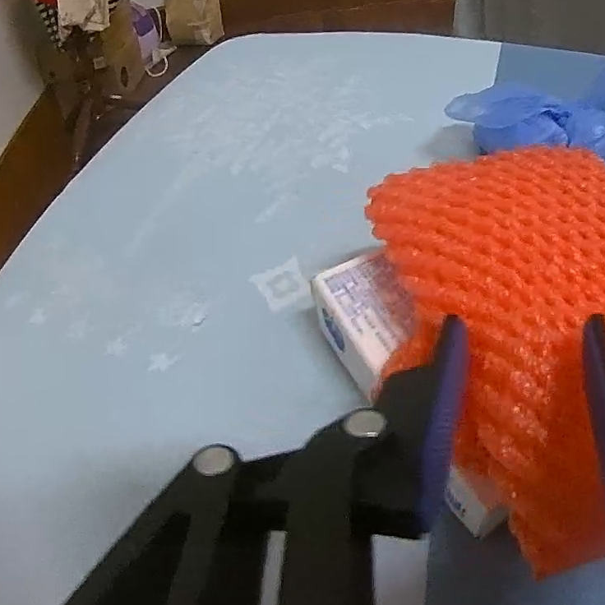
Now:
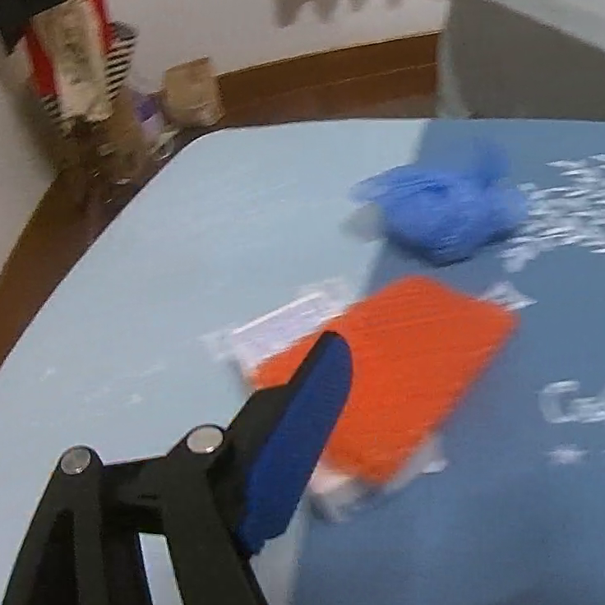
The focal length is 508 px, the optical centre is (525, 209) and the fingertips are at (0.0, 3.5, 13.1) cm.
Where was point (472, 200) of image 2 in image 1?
[603, 131]
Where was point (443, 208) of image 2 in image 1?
[570, 137]
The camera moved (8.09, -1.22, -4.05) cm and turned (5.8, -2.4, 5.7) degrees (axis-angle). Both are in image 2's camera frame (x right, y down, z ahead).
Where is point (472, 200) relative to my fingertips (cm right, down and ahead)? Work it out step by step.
Match in image 1: (603, 131)
Lens distortion: small
Without the rotation = (603, 131) rotated by (-5.8, 2.4, -5.7) degrees = (618, 174)
Shift in x = 618 − 472 = 146 px
Pixels from centre = 618 − 525 = 93 px
Depth = (focal length × move right − pixels from centre × move ahead) ÷ shift = (508 × 8.09 − 93 × (-4.05)) ÷ 146 = (4109.72 − (-376.65)) ÷ 146 = 4486.37 ÷ 146 = 30.7 cm
Right of the camera = (x − centre x) × depth ÷ focal length = (472 − 525) × 30.7 ÷ 508 = -3.2 cm
Down from the camera = (y − centre y) × depth ÷ focal length = (200 − 209) × 30.7 ÷ 508 = -0.5 cm
Offset = (right, down, depth) − fingertips = (-3.2, -0.5, 30.7) − (0.0, 3.5, 13.1) = (-3.2, -4.0, 17.6) cm
Would the fingertips close on that exact spot? no
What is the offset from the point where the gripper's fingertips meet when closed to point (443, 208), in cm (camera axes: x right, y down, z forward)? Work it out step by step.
Match in image 1: (570, 137)
Lens distortion: small
Without the rotation = (570, 137) rotated by (-5.8, 2.4, -5.7) degrees = (586, 183)
Shift in x = 586 − 443 = 143 px
Pixels from centre = 586 − 525 = 61 px
Depth = (focal length × move right − pixels from centre × move ahead) ÷ shift = (508 × 8.09 − 61 × (-4.05)) ÷ 143 = (4109.72 − (-247.05)) ÷ 143 = 4356.77 ÷ 143 = 30.5 cm
Right of the camera = (x − centre x) × depth ÷ focal length = (443 − 525) × 30.5 ÷ 508 = -4.9 cm
Down from the camera = (y − centre y) × depth ÷ focal length = (208 − 209) × 30.5 ÷ 508 = -0.1 cm
Offset = (right, down, depth) − fingertips = (-4.9, -0.1, 30.5) − (0.0, 3.5, 13.1) = (-4.9, -3.6, 17.4) cm
Would the fingertips close on that exact spot? no
